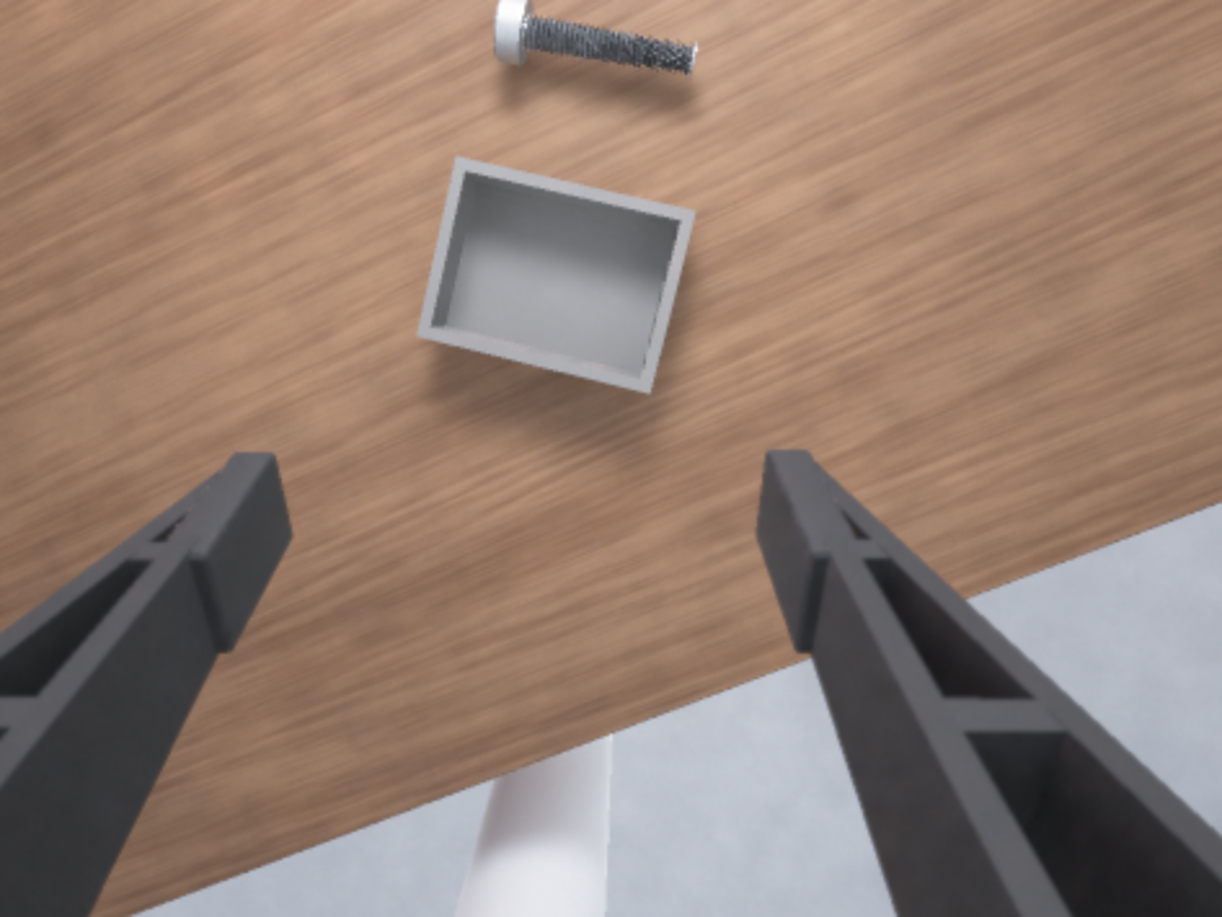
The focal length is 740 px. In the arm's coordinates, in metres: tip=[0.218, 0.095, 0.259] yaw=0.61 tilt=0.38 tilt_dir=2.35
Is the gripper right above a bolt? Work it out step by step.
Bolt: at (579, 40)
Going straight down, the gripper lands at: (590, 372)
Offset right in the picture ≈ -0.004 m
Offset up in the picture ≈ 0.153 m
Picture right, in the arm's axes = (cos(yaw), sin(yaw)) = (cos(0.61), sin(0.61)) = (0.820, 0.573)
Picture up, in the arm's axes = (-sin(yaw), cos(yaw)) = (-0.573, 0.820)
Move = offset right · picture right + offset up · picture up = -0.004 · (0.820, 0.573) + 0.153 · (-0.573, 0.820) = (-0.091, 0.123) m
New position = tip + move = (0.218, 0.095) + (-0.091, 0.123) = (0.127, 0.218) m
Length of the move = √((-0.091)² + 0.123²) = 0.153 m
Lined up (within 0.02 m)? 0.153 ≥ 0.02, so no
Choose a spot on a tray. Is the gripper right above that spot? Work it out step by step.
Tray: at (554, 275)
Going straight down, the gripper lands at: (590, 372)
Offset right in the picture ≈ -0.019 m
Offset up in the picture ≈ 0.046 m
Picture right, in the arm's axes = (cos(yaw), sin(yaw)) = (cos(0.61), sin(0.61)) = (0.820, 0.573)
Picture up, in the arm's axes = (-sin(yaw), cos(yaw)) = (-0.573, 0.820)
Move = offset right · picture right + offset up · picture up = -0.019 · (0.820, 0.573) + 0.046 · (-0.573, 0.820) = (-0.042, 0.027) m
New position = tip + move = (0.218, 0.095) + (-0.042, 0.027) = (0.176, 0.122) m
Length of the move = √((-0.042)² + 0.027²) = 0.050 m
Lined up (within 0.02 m)? 0.050 ≥ 0.02, so no
